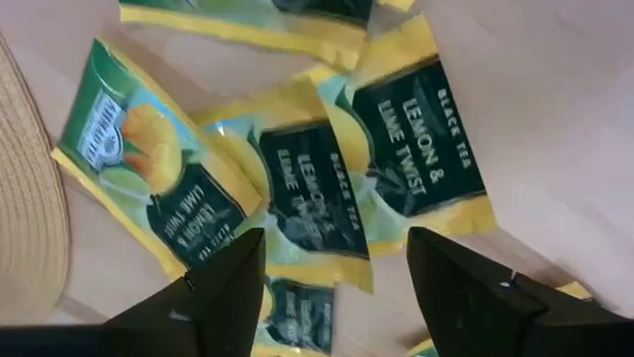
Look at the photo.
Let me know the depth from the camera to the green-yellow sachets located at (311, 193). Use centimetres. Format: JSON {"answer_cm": 12.6}
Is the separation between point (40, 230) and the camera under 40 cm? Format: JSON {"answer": true}
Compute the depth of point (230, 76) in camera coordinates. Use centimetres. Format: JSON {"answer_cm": 11.9}
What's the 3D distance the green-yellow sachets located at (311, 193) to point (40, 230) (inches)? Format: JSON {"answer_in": 5.8}
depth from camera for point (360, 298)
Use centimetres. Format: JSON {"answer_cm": 15.8}
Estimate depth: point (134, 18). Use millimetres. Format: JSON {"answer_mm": 114}
